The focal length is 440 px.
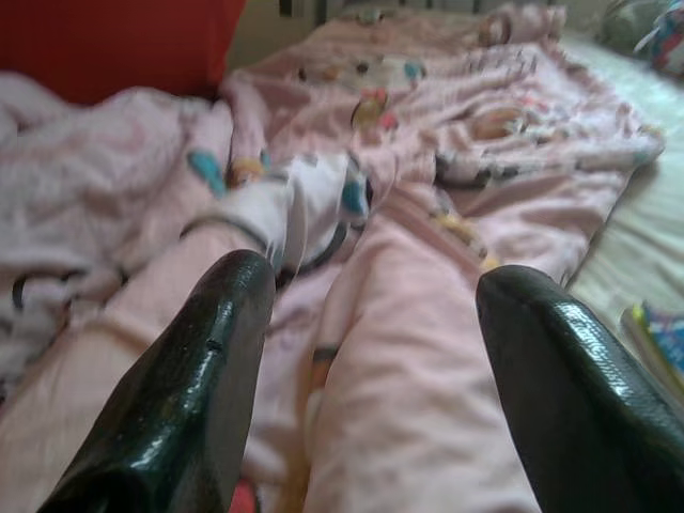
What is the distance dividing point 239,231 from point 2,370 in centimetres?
14.6

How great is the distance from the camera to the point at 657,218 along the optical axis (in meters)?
0.497

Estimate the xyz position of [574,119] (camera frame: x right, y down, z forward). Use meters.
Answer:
(0.341, -0.207, 0.638)

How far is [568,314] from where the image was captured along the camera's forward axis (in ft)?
0.232

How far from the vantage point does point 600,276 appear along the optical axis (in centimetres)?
40.4

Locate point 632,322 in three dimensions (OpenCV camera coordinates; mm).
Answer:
(233, 52, 348)

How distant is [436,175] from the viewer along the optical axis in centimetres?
40.8

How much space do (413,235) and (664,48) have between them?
1.046m

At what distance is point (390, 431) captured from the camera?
18.6cm

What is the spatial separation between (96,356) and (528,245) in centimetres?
32.2

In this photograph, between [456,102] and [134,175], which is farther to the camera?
[456,102]

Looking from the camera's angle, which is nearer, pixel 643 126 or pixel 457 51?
pixel 643 126

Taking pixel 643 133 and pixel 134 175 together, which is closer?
pixel 134 175

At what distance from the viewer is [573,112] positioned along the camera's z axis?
68.2 centimetres

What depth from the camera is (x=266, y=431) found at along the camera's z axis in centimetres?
23.9

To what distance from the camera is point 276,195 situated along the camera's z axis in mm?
281

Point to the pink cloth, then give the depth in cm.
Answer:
[428, 214], 32.6 cm

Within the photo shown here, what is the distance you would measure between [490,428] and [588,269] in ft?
0.902
